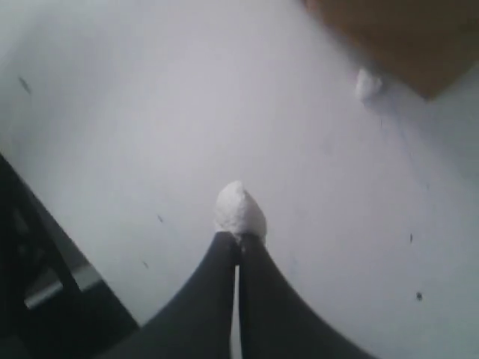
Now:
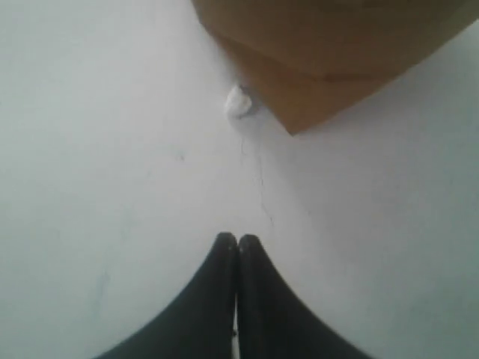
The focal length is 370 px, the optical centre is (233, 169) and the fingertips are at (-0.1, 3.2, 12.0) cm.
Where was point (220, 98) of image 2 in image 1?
[349, 84]
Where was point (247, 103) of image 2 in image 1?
[377, 83]
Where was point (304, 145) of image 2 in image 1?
[443, 107]
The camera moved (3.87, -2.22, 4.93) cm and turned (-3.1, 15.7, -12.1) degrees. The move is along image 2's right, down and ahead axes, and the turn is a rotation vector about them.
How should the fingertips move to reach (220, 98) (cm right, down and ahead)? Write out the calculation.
In image 1: (349, 84)
Lens distortion: small
With the camera's turn undone = (349, 84) rotated by (3.1, -15.7, 12.1) degrees = (262, 83)
Shift in x = 262 - 220 = 42 px
Pixels from centre = 262 - 233 = 29 px
Depth = (focal length * move right - pixels from centre * move ahead) / shift = (370 * 3.87 - 29 * 4.93) / 42 = (1431.9 - 142.97) / 42 = 1288.93 / 42 = 30.7 cm
Right of the camera = (x - centre x) * depth / focal length = (220 - 233) * 30.7 / 370 = -1.1 cm
Down from the camera = (y - centre y) * depth / focal length = (98 - 169) * 30.7 / 370 = -5.9 cm
Offset = (right, down, depth) - fingertips = (-1.1, -5.9, 30.7) - (-0.1, 3.2, 12.0) = (-1.0, -9.1, 18.7) cm
If I closed now, would that point be between the fingertips? no
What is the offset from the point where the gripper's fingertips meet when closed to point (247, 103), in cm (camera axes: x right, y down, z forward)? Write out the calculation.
In image 1: (377, 83)
Lens distortion: small
With the camera's turn undone = (377, 83) rotated by (3.1, -15.7, 12.1) degrees = (286, 89)
Shift in x = 286 - 247 = 39 px
Pixels from centre = 286 - 233 = 53 px
Depth = (focal length * move right - pixels from centre * move ahead) / shift = (370 * 3.87 - 53 * 4.93) / 39 = (1431.9 - 261.29) / 39 = 1170.61 / 39 = 30.0 cm
Right of the camera = (x - centre x) * depth / focal length = (247 - 233) * 30.0 / 370 = 1.1 cm
Down from the camera = (y - centre y) * depth / focal length = (103 - 169) * 30.0 / 370 = -5.4 cm
Offset = (right, down, depth) - fingertips = (1.1, -5.4, 30.0) - (-0.1, 3.2, 12.0) = (1.2, -8.6, 18.0) cm
If I closed now, would that point be between the fingertips? no
